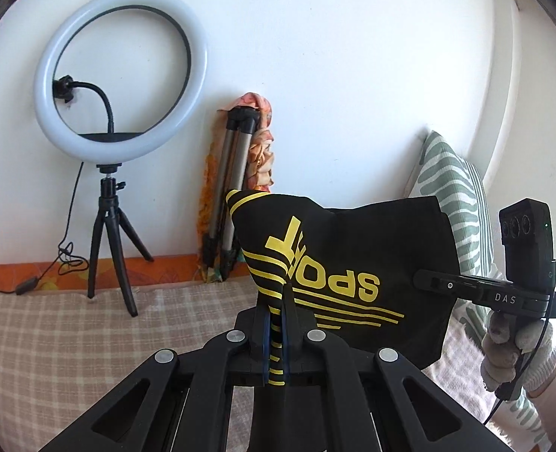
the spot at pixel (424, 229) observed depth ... 0.189 meters
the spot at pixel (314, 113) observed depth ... 0.398 meters
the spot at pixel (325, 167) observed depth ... 0.484 meters
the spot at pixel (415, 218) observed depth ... 0.193 meters
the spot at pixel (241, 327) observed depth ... 0.087 meters
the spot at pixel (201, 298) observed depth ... 0.361 meters
